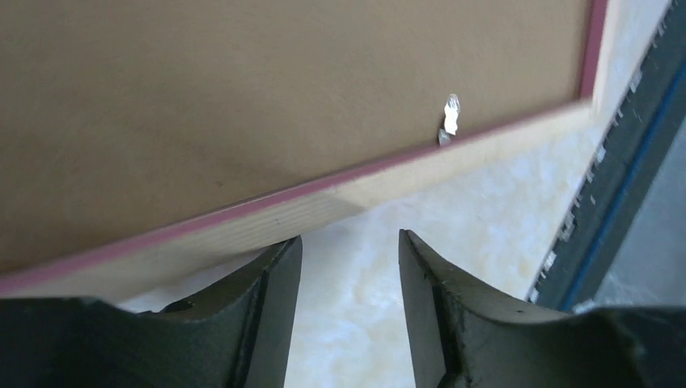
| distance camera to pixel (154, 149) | 11.2 centimeters |
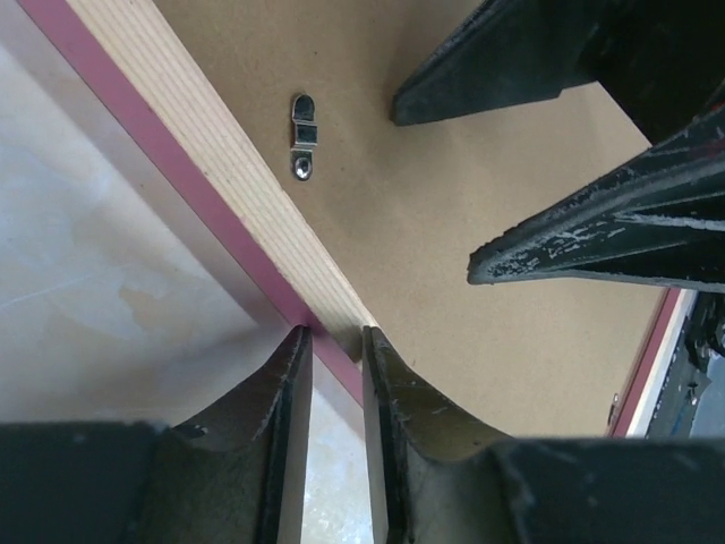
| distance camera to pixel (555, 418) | 28.3 centimeters |
